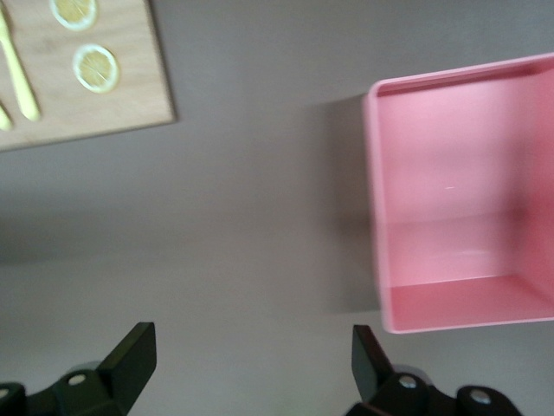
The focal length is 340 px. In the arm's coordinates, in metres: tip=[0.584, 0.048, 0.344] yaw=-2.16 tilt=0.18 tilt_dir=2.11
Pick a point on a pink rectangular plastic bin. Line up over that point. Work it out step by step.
Pink rectangular plastic bin: pixel (460, 139)
Spot straight below the gripper: (287, 186)
Error right in the picture ≈ 0.241 m
Error up in the picture ≈ 0.069 m
Picture right, in the arm's axes = (cos(yaw), sin(yaw)) = (cos(-2.16), sin(-2.16)) = (-0.556, -0.831)
Picture up, in the arm's axes = (-sin(yaw), cos(yaw)) = (0.831, -0.556)
Move = error right × picture right + error up × picture up = 0.241 × (-0.556, -0.831) + 0.069 × (0.831, -0.556) = (-0.077, -0.239) m
Target = tip + move = (0.584, 0.048) + (-0.077, -0.239) = (0.507, -0.191) m
Length of the move = √((-0.077)² + (-0.239)²) = 0.251 m
Already lined up (within 0.02 m)? 0.251 ≥ 0.02, so no
